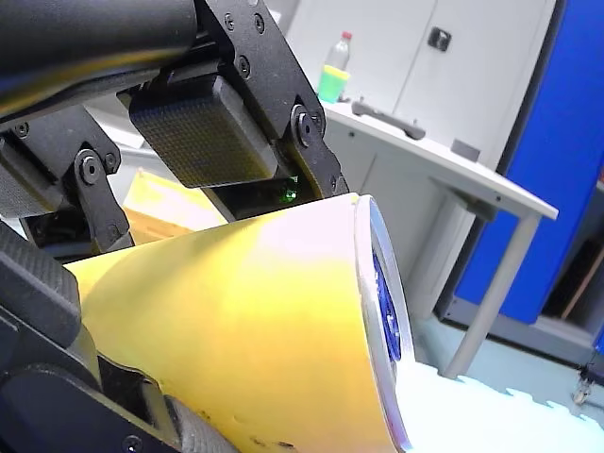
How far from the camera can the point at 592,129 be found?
91.89 inches

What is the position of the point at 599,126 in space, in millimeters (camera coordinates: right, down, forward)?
(1485, -573, 2331)

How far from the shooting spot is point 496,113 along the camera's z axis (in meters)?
2.321

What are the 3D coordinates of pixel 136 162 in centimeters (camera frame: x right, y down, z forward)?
(-42.8, -33.2, 218.2)

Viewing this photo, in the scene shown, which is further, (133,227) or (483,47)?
(483,47)

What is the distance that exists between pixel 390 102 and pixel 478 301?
3.010 feet

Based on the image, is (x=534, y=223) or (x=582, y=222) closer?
(x=534, y=223)

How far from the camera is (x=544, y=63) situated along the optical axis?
2.252m

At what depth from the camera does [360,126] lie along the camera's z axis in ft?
5.116

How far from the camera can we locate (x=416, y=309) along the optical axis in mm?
2534

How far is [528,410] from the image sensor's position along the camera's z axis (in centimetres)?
55.0

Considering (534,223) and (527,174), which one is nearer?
(534,223)

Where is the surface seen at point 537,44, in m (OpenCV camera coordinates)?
(1.143, -0.877, 2.234)

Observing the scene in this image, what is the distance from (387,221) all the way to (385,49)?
0.668m

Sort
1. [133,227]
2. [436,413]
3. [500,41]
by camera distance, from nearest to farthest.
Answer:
[436,413]
[133,227]
[500,41]

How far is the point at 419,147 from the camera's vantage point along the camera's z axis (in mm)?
1585

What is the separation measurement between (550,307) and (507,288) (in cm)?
158.8

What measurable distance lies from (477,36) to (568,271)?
1.452 m

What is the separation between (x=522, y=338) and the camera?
2.701 m

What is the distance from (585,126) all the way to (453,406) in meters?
2.301

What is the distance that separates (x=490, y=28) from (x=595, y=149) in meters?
0.719

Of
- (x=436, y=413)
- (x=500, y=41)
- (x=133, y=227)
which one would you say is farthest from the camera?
(x=500, y=41)

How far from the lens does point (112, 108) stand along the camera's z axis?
2660 mm
